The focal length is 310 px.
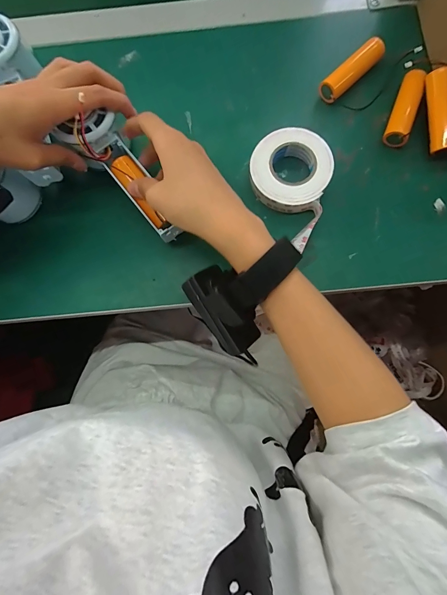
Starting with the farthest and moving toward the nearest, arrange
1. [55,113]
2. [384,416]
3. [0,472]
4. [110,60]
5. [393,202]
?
[110,60] > [393,202] > [55,113] > [384,416] > [0,472]

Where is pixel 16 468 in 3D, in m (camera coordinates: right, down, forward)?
(-0.114, 0.094, 0.181)

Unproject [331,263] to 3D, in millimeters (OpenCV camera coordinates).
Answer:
(100, -32, 283)

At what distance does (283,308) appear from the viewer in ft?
0.737

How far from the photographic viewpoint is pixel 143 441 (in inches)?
8.17

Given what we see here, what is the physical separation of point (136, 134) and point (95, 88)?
0.042m

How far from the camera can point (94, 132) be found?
256mm

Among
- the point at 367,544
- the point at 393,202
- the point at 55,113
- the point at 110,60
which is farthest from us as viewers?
the point at 110,60

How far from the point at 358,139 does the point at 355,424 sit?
264 mm

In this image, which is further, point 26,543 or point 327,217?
point 327,217

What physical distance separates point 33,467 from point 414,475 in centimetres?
21.4

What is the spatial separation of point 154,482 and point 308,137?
0.298m

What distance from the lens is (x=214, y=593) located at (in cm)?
13.4

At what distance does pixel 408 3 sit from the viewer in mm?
308

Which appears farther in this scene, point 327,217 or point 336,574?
point 327,217

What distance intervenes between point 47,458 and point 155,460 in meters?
0.062

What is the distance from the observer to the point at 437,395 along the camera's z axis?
69.7cm

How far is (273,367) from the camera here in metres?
0.442

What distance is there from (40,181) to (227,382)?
0.973 feet

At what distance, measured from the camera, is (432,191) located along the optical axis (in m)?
0.287

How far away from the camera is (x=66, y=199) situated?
312 mm

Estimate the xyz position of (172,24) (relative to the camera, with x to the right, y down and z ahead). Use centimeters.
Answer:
(-5.8, -31.6, 34.7)
